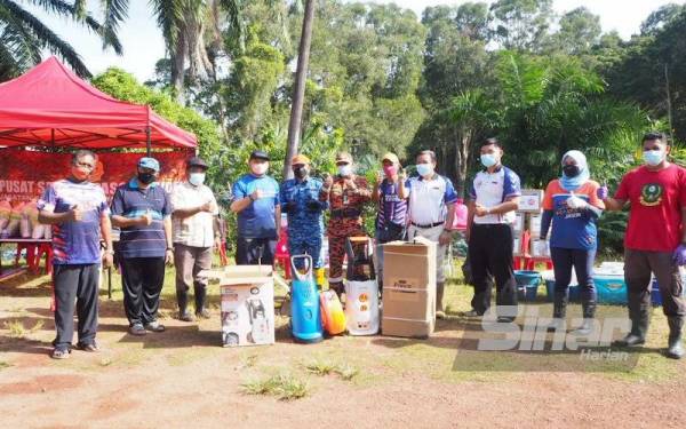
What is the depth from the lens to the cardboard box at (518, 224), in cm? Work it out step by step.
Edges: (522, 212), (515, 237)
Actual size across the line of sight ≈ 40.5 cm
Size in pixels = √((522 − 515)² + (237 − 212)²) = 26 px
Focal length ≈ 580 px
Distance = focal length × actual size ÷ size in pixels = 580 × 40.5 ÷ 26 = 903.5 cm
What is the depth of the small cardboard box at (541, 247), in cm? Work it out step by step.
Edges: (530, 248), (549, 248)
Actual size across the line of sight ≈ 28.6 cm
Size in pixels = 549 − 530 = 19 px
Distance = focal length × actual size ÷ size in pixels = 580 × 28.6 ÷ 19 = 873.1 cm
